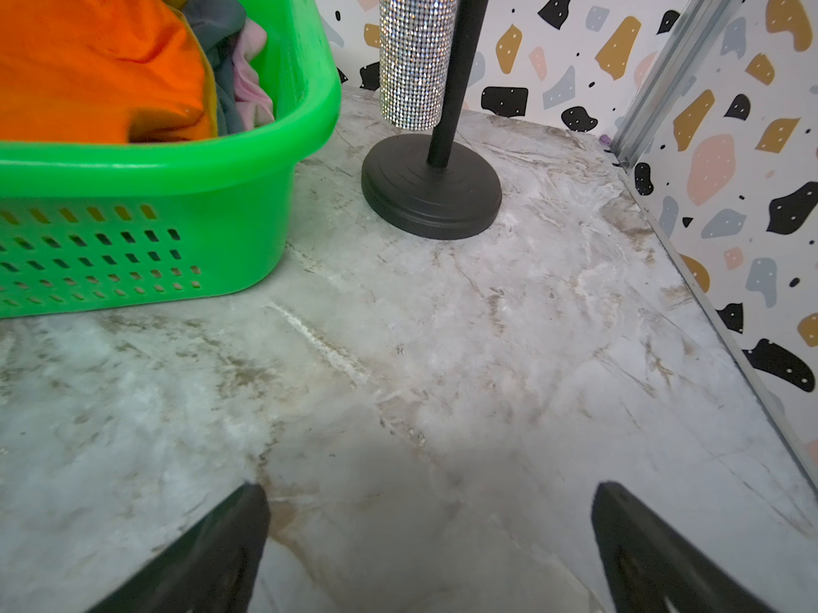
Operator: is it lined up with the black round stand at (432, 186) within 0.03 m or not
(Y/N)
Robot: N
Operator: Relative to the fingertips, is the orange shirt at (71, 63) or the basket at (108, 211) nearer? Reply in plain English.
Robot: I'd say the basket.
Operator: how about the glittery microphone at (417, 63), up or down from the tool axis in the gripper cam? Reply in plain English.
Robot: Camera frame says up.
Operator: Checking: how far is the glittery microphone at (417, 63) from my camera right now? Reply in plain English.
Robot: Roughly 0.180 m.
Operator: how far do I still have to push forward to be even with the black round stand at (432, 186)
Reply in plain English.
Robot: 0.197 m.
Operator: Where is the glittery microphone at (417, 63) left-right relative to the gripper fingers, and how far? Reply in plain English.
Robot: Roughly 0.010 m to the left for the glittery microphone at (417, 63).
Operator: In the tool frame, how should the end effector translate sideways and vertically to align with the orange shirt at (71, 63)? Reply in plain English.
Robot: In the tool frame, pointing the fingers straight at the orange shirt at (71, 63) calls for a shift of 0.175 m to the left and 0.111 m up.
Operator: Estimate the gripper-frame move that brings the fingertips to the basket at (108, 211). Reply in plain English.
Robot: The fingertips will meet the basket at (108, 211) after a gripper-frame move of 0.111 m to the left, 0.062 m up and 0.054 m forward.
